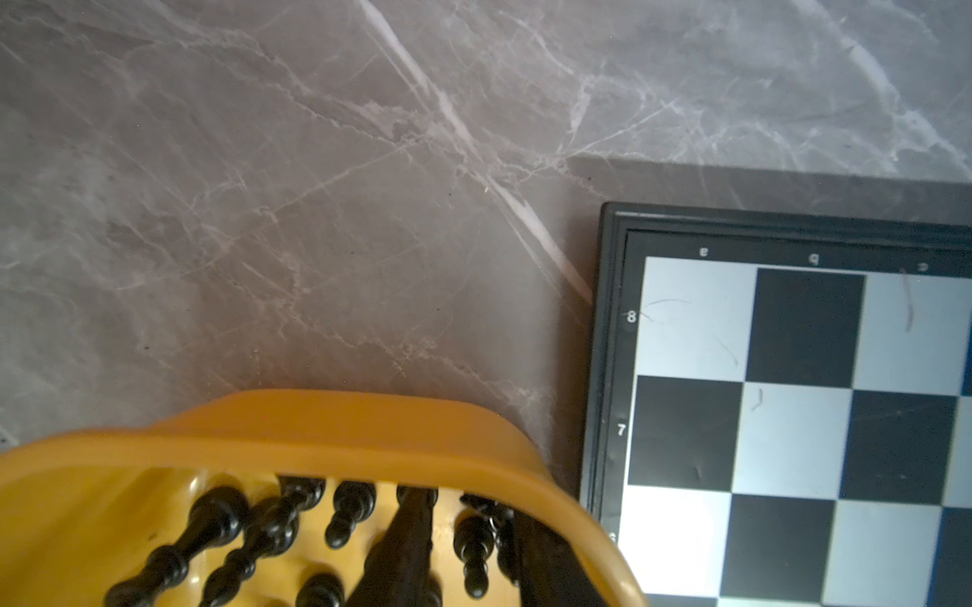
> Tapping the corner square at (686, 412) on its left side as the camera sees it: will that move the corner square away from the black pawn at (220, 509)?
yes
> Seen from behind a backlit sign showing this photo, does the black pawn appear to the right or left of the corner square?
right
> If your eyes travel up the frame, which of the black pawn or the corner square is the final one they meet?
the corner square
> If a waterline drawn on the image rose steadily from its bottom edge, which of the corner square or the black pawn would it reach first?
the black pawn
